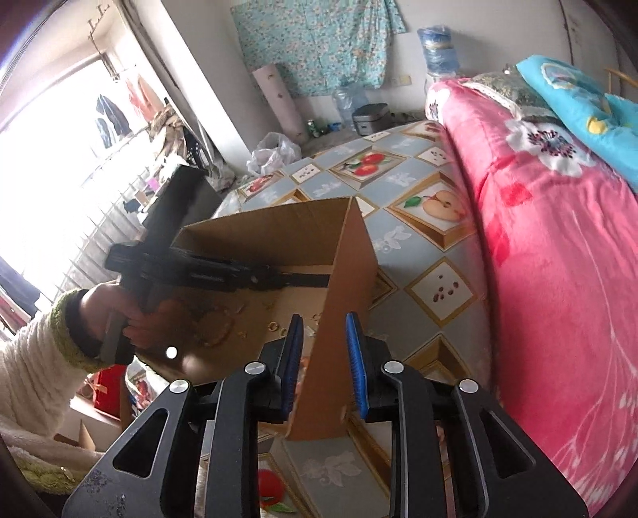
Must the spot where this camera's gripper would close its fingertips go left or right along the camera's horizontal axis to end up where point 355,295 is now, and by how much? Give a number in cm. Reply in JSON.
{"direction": "right", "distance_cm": 2.6}

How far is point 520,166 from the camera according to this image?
0.267 meters

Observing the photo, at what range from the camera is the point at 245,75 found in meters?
1.561

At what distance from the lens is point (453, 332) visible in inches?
8.67

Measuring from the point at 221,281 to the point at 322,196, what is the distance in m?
0.311

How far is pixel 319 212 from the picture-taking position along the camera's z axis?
264 mm

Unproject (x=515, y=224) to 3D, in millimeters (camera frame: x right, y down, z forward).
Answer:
(235, -47, 236)

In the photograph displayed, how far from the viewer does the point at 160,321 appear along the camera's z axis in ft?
0.675

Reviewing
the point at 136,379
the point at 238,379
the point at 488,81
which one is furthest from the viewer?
the point at 488,81

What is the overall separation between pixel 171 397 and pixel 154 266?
0.462ft

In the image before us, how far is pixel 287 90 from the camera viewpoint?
1.632 metres

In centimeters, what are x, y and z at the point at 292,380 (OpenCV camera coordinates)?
(-1.2, 4.2, 7.9)

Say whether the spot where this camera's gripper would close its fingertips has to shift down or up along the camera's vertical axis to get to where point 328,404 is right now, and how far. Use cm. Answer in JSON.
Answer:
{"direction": "down", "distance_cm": 7.6}

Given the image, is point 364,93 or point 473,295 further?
point 364,93

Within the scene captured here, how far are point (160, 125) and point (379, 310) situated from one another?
91.91 inches

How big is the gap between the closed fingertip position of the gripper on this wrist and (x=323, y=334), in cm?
4.0

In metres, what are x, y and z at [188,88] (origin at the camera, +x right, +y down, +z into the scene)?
(-1.031, -1.297, 1.262)

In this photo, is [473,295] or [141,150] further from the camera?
[141,150]

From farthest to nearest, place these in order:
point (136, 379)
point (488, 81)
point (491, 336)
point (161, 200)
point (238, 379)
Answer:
1. point (488, 81)
2. point (136, 379)
3. point (491, 336)
4. point (161, 200)
5. point (238, 379)

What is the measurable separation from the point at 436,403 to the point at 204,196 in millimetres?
1803

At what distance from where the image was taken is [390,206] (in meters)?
0.367

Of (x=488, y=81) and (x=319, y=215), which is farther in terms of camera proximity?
(x=488, y=81)

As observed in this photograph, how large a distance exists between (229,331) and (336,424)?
213 mm

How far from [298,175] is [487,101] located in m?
0.521

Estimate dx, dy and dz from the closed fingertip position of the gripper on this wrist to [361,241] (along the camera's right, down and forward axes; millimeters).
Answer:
(34, -58, 116)

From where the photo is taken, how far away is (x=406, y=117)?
1.642 meters

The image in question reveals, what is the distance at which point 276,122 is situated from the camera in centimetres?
193.7
